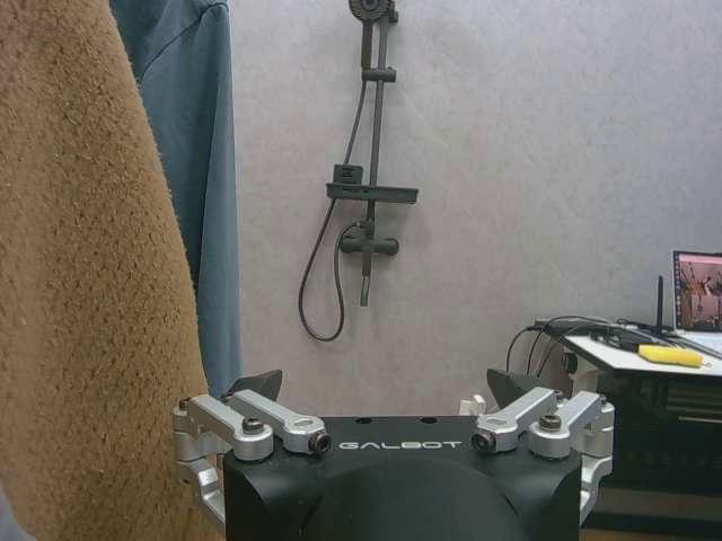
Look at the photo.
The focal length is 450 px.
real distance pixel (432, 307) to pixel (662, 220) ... 0.8 m.
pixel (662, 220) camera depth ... 1.4 m.
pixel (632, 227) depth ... 1.4 m.
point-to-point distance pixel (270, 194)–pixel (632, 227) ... 1.2 m.
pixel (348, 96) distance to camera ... 1.4 m.
